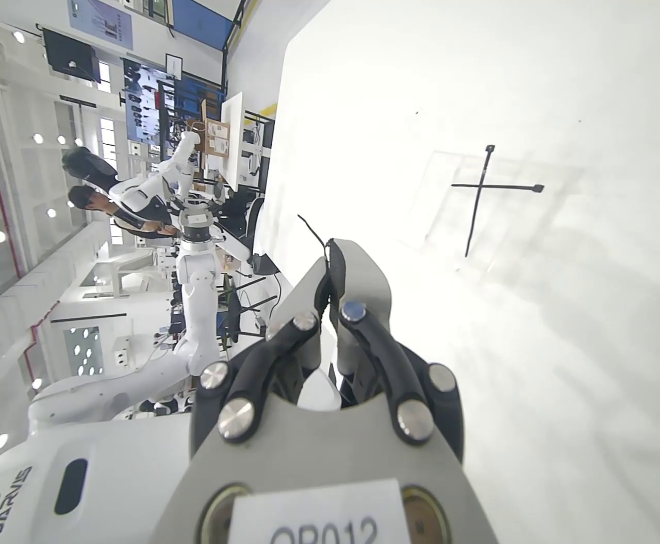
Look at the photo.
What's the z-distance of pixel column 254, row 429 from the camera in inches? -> 2.3 inches.
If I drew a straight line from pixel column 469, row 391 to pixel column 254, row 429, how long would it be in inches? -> 9.5 inches.
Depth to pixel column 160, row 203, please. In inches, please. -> 62.8 inches.
